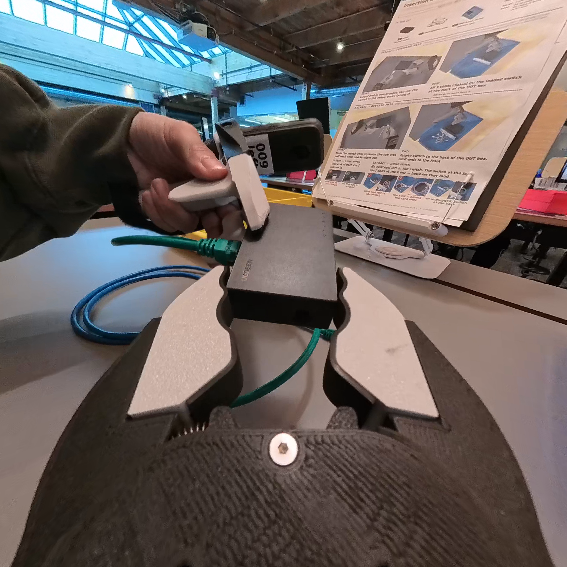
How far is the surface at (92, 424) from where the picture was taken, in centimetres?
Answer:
Somewhere near 5.8 cm.
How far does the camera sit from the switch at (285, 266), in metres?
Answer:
That's 0.122 m.
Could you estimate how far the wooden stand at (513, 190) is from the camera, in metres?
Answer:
It's 0.325 m away.
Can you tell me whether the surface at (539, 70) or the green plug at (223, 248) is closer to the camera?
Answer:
The closer one is the green plug at (223, 248).
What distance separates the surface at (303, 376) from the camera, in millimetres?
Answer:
219 mm from the camera.
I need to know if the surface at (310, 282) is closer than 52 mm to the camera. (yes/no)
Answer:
No
